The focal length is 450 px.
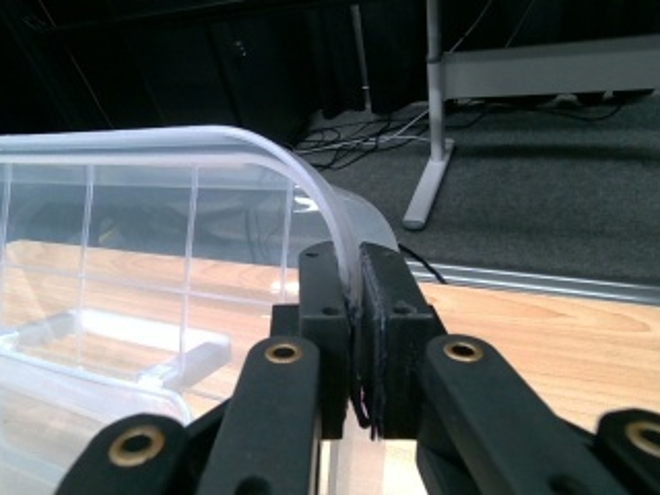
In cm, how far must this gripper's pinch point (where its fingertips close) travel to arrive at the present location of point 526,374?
24.4

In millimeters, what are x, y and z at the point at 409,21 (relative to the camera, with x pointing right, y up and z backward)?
(304, 870, -1734)

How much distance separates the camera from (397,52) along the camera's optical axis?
1812mm

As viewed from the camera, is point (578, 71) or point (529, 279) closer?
point (529, 279)

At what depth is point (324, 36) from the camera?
5.961 feet

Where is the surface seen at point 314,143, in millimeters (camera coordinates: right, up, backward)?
(-69, 451, -1943)

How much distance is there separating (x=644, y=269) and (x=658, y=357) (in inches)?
40.97

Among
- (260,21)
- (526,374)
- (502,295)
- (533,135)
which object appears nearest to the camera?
(526,374)

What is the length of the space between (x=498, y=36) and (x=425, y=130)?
1.404 ft

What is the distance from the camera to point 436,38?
137.4cm

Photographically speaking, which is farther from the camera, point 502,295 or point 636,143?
point 636,143

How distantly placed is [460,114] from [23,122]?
1.597 meters

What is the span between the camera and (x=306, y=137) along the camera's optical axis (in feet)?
6.541

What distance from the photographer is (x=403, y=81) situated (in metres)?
1.906

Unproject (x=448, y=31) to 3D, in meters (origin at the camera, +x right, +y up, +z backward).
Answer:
(0.407, 0.742, -1.555)

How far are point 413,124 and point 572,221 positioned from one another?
796mm

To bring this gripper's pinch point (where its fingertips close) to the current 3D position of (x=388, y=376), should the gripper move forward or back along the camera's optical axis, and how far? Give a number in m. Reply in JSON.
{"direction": "back", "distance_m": 0.035}

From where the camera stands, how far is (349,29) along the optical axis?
1.796 meters

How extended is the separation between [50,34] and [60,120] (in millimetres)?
229

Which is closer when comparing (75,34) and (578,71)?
(75,34)

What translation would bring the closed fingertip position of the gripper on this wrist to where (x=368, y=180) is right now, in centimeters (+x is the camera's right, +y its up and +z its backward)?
(13.6, 25.5, -155.9)

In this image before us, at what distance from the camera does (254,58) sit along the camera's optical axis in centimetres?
149.7

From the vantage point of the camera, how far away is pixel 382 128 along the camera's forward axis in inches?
75.73

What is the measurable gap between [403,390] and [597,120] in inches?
76.29

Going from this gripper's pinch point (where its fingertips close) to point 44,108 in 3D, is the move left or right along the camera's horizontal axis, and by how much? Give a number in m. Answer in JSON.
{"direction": "left", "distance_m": 0.826}

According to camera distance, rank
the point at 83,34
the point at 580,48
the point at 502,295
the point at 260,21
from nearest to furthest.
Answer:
the point at 502,295 → the point at 83,34 → the point at 580,48 → the point at 260,21

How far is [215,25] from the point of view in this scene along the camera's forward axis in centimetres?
128.7
